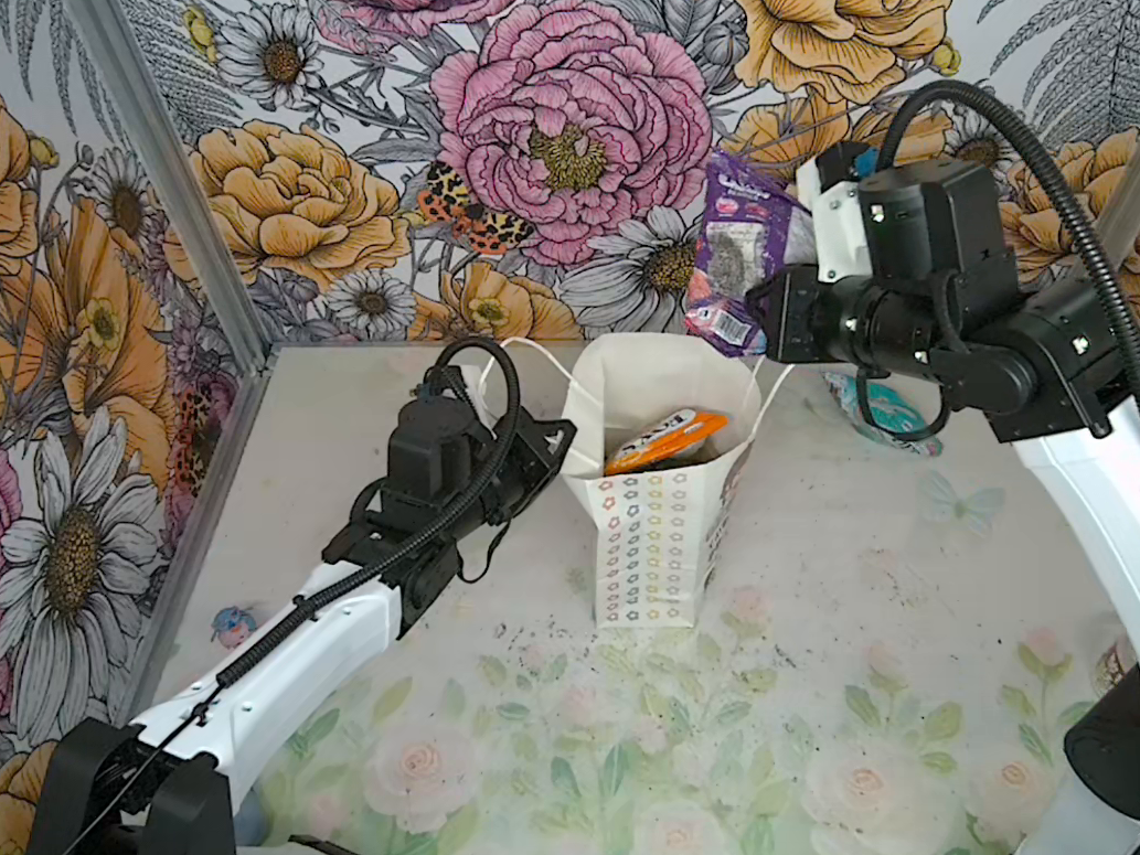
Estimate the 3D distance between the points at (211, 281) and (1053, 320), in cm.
106.5
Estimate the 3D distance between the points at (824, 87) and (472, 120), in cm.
41.6
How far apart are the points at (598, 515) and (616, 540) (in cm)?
4.6
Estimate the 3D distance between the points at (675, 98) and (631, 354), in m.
0.325
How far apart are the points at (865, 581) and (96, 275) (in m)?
0.928
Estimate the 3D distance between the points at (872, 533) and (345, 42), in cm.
84.3
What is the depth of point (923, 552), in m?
1.019
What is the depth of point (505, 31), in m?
0.924
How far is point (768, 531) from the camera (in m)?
1.039
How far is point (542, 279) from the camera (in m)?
1.185
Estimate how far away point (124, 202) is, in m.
0.958
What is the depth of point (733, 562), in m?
1.013
